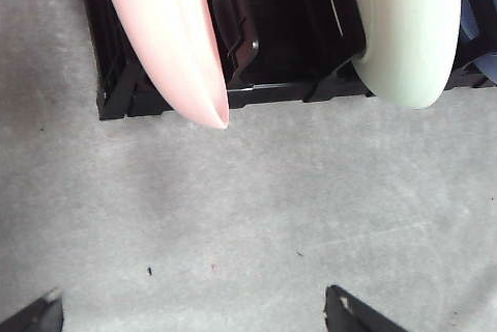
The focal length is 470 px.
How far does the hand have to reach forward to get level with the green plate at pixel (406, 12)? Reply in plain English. Around 14.3 centimetres to go.
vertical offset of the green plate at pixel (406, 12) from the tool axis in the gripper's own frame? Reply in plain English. It's 7.1 centimetres up.
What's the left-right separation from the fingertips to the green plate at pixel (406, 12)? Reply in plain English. It comes to 10.3 centimetres to the right.
